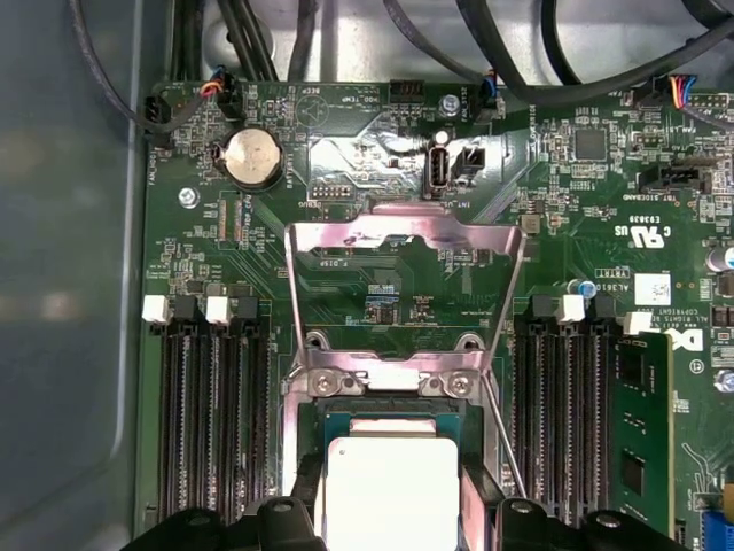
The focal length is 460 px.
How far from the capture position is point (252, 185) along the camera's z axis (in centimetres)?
16.1

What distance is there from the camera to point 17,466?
0.11 m

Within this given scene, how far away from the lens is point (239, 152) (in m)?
0.16

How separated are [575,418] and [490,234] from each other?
71 mm

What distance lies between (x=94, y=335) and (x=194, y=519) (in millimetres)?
72

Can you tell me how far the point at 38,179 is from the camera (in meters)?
0.12

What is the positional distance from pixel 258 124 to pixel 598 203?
128 mm

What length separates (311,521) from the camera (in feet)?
0.34

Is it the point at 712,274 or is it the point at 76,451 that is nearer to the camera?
the point at 76,451

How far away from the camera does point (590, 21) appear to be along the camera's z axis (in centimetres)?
18.2

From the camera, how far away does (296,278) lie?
0.16 metres

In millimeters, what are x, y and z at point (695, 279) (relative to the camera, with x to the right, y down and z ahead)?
(120, -1, 164)

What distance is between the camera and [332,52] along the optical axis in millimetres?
183

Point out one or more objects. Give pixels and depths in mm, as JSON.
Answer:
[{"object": "socket", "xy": [379, 411], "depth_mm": 153}]

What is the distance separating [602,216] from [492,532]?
11.6cm

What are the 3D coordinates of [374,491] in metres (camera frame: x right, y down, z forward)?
(0.003, 0.068, 0.147)

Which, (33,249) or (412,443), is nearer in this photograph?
(33,249)
